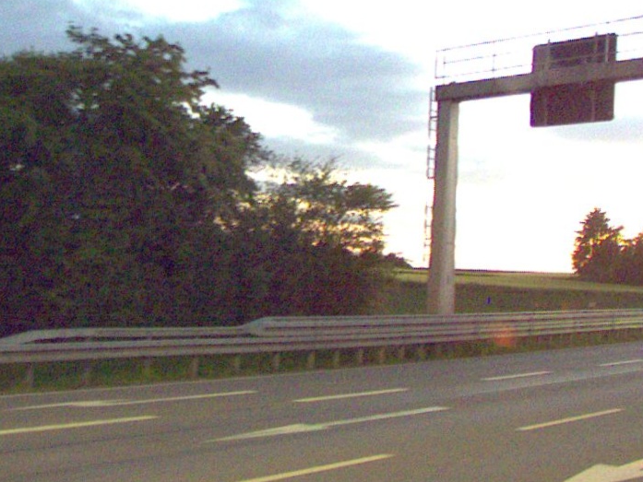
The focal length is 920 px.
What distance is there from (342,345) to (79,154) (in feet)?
25.0

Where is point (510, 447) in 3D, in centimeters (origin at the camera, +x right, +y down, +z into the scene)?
(181, 197, 958)

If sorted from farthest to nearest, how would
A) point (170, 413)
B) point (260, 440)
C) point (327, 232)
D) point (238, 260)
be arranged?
point (327, 232) → point (238, 260) → point (170, 413) → point (260, 440)

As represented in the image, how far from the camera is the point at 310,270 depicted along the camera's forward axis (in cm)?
2694

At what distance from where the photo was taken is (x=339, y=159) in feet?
90.2

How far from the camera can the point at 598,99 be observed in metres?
26.9

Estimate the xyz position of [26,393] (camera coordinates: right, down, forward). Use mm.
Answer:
(-4631, 2318, 13885)

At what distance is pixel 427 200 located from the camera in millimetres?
28620

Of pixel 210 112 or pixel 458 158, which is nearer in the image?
pixel 210 112

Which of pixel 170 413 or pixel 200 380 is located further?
pixel 200 380

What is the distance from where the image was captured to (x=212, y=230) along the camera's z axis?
77.3 ft

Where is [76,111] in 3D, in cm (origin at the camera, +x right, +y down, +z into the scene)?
(-622, -322, 2288)

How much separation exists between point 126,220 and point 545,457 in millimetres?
14338

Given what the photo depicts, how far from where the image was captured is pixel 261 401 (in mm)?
13290

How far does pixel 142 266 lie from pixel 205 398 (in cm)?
920

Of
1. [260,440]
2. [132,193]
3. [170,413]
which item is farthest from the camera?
[132,193]

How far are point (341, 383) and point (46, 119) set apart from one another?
9.35 metres

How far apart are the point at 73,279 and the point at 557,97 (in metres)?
14.8

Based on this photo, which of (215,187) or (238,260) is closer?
(215,187)

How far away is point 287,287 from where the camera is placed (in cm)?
2635

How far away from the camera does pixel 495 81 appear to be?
27.7 meters

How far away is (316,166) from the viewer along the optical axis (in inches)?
1093

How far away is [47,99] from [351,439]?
13.1 metres
